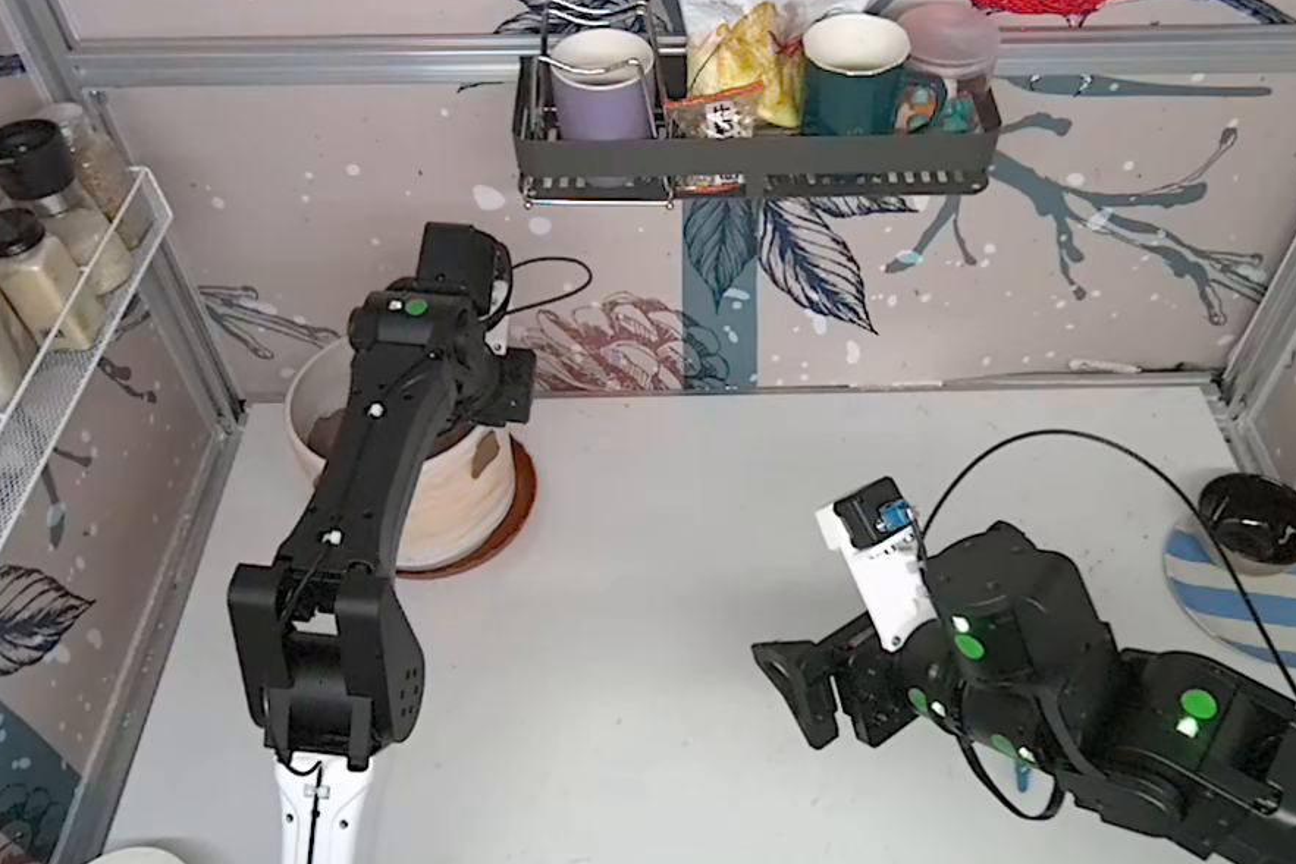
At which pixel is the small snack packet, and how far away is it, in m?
(727, 118), 0.860 m
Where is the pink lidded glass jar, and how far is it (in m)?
(953, 44), 0.861 m
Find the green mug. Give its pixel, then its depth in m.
(856, 68), 0.811 m
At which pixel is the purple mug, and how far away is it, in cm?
(602, 81), 81.4 cm
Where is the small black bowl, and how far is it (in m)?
(1262, 518), 1.069 m
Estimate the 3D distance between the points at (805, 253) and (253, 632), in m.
0.761
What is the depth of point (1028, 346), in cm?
126.6
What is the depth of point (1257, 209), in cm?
113.9
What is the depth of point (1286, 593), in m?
1.041
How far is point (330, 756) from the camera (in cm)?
64.5
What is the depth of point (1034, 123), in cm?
106.1
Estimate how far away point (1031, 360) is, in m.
1.277
